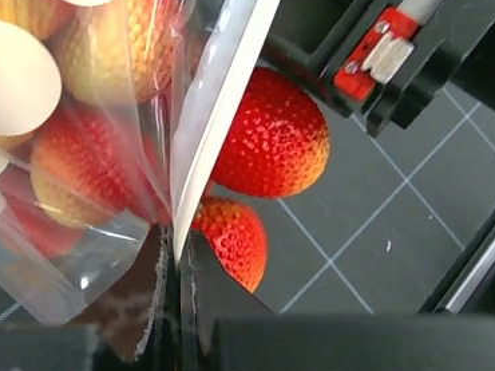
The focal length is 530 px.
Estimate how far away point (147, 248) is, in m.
0.124
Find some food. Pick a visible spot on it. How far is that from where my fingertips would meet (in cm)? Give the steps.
Where the fingertips would meet: pixel (178, 241), depth ≈ 14.9 cm
Food: pixel (232, 227), depth ≈ 15.6 cm
Ahead = object depth - fingertip depth = 15.6 - 14.9 = 0.7 cm
Right of the fingertips ≈ 1.6 cm
Down from the fingertips ≈ -0.3 cm
Total distance = √(ahead² + right² + down²) = √(0.7² + 1.6² + (-0.3)²) = 1.8 cm
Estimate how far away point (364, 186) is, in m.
0.393
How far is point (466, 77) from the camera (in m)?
0.129
